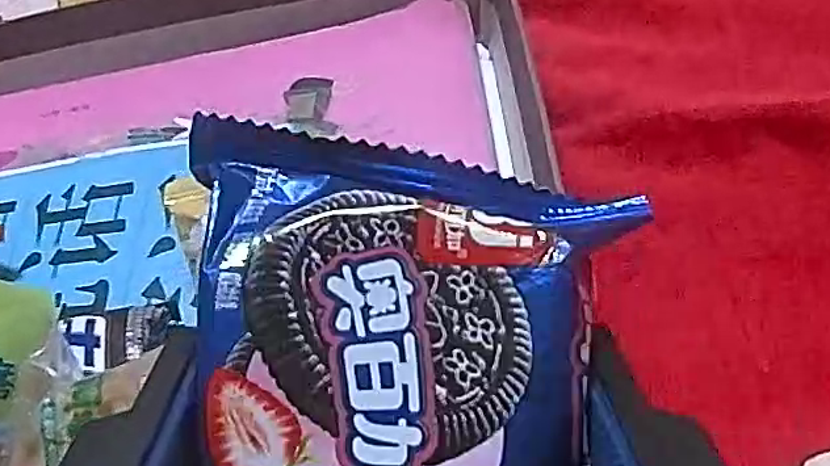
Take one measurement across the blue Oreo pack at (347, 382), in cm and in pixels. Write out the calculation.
Physical size ~ 5.0 cm
Edge pixels: (199, 367), (585, 408)
Size in pixels = sqrt((585 - 199)**2 + (408 - 367)**2) = 388 px
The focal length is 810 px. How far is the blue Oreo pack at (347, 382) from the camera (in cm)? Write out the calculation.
Depth = focal length * physical size / size in pixels = 810 * 5.0 / 388 = 10.4 cm
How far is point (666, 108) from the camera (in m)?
0.237
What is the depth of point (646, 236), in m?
0.214
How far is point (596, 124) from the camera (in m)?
0.244
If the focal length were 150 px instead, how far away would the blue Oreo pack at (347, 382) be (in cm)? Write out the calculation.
Depth = focal length * physical size / size in pixels = 150 * 5.0 / 388 = 1.9 cm
